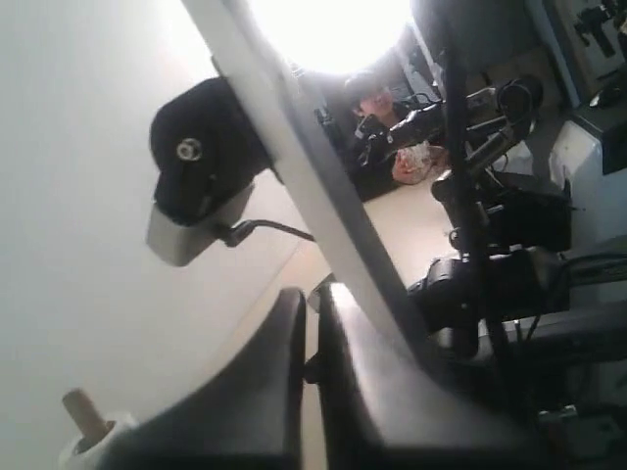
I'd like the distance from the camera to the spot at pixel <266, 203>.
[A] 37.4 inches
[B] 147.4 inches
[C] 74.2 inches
[C] 74.2 inches
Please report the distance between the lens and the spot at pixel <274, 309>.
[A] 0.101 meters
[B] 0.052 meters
[A] 0.101 meters
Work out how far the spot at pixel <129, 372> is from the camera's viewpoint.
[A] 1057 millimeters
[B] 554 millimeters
[A] 1057 millimeters
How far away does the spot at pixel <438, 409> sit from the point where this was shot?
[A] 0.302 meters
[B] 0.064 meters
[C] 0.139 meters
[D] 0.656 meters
[B] 0.064 meters
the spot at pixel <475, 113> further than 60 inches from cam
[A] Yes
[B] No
[B] No
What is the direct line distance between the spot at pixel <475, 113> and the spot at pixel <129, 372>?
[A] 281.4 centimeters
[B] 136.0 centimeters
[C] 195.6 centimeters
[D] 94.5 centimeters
[D] 94.5 centimeters
